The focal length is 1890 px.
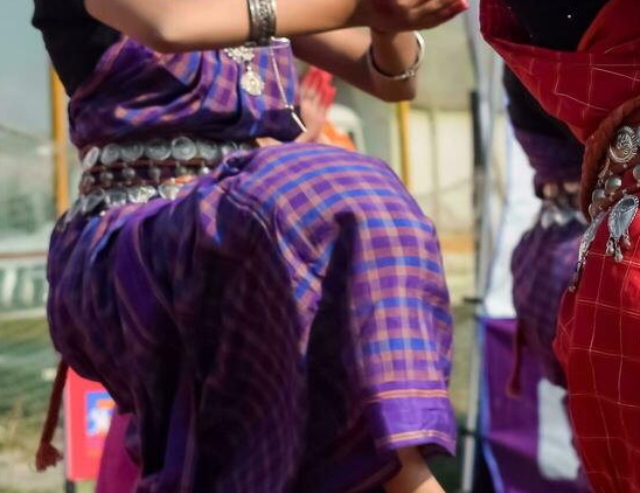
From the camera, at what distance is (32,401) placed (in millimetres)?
8368

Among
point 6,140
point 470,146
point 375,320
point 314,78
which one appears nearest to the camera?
point 375,320

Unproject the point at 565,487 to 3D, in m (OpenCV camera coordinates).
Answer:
(1.09, 1.06, 8.38)

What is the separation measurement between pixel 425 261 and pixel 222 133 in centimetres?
66

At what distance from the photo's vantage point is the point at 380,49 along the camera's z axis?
3.39m

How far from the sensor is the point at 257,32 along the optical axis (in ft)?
10.3

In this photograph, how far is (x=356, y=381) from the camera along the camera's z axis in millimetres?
2970

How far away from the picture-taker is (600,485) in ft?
7.68

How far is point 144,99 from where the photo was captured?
11.4ft

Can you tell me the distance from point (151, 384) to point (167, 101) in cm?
53

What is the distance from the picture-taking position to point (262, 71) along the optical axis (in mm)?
3608

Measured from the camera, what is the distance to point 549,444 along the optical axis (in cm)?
840

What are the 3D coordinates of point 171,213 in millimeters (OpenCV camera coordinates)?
(-257, -58, 3276)

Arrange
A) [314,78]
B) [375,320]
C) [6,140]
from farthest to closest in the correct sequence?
[6,140] → [314,78] → [375,320]

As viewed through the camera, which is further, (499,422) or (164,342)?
(499,422)

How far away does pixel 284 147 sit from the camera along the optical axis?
320cm

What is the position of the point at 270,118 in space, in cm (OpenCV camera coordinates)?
(-9, -24, 361)

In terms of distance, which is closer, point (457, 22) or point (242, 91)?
point (242, 91)

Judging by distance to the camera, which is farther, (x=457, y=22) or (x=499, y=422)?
(x=457, y=22)

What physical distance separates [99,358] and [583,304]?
1.39 m

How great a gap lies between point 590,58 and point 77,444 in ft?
16.6

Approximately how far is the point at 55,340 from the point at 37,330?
4.88 m

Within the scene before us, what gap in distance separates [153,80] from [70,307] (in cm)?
44
